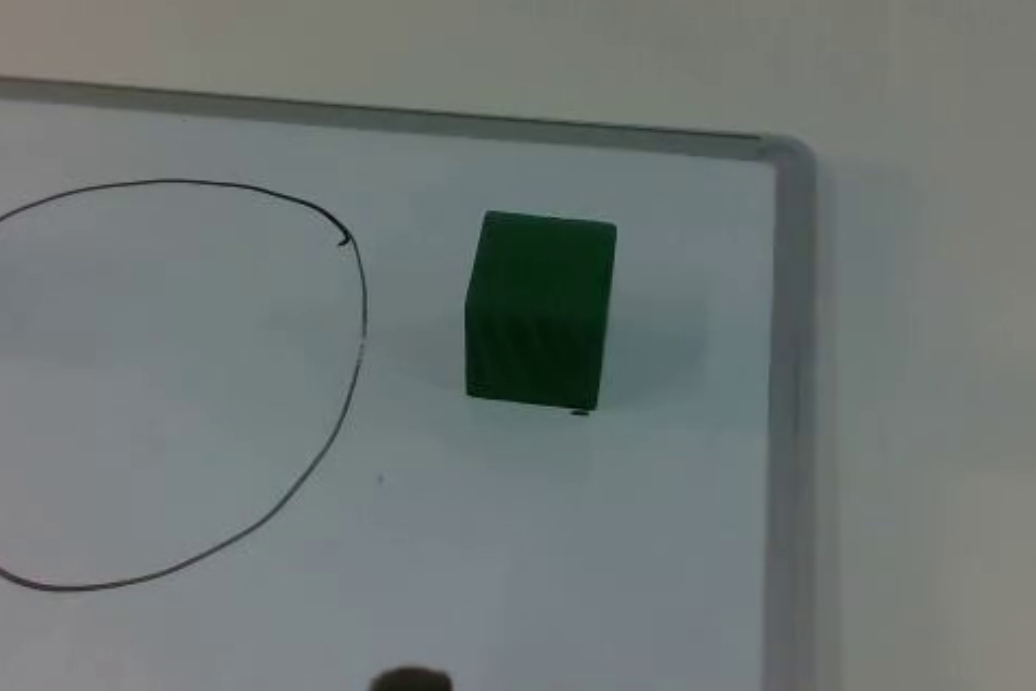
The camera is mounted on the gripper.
**Tell me if the green cube would slide into a 20 mm opening without touching the sides. Reply YES or NO.**
NO.

**Where along the depth axis is the green cube, counting from the camera (mm)?**
451 mm.

